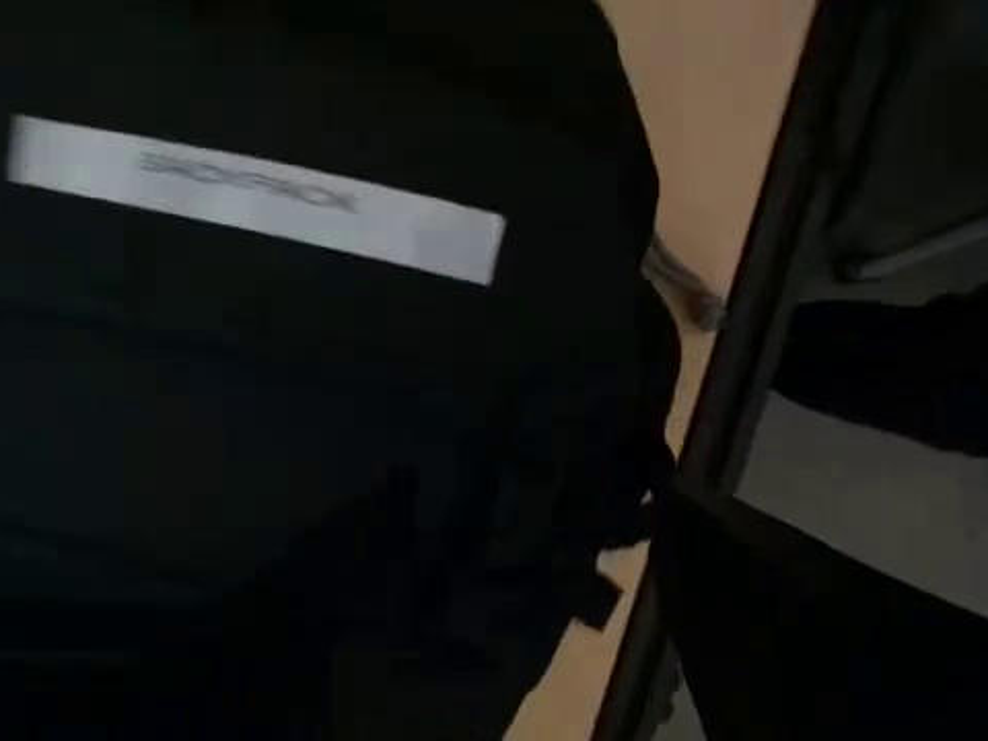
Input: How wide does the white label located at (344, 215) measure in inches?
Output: Roughly 0.8 inches
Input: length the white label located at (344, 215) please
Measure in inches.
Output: Roughly 5.4 inches
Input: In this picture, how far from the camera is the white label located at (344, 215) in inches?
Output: Roughly 7.2 inches
